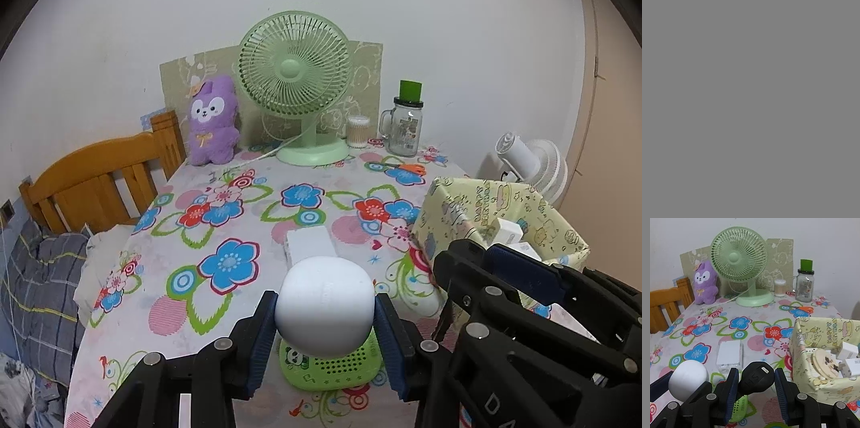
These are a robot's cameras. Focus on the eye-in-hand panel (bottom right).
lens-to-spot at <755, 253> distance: 38.2 centimeters.
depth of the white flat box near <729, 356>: 27.7 centimeters.
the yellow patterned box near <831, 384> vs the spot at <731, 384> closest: The spot at <731, 384>.
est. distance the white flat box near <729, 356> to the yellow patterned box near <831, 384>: 21.4 centimeters.
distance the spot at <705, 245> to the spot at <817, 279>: 61.3 centimeters.
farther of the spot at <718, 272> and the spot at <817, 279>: The spot at <817, 279>.
